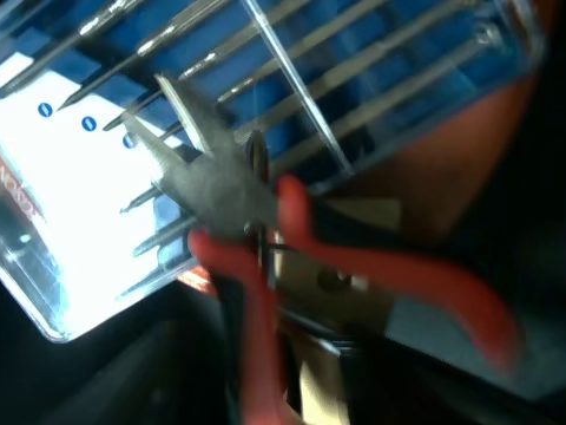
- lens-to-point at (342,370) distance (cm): 9.1
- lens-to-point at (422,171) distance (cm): 9.7
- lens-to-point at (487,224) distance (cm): 11.6
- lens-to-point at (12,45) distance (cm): 8.5
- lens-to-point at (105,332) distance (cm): 12.8
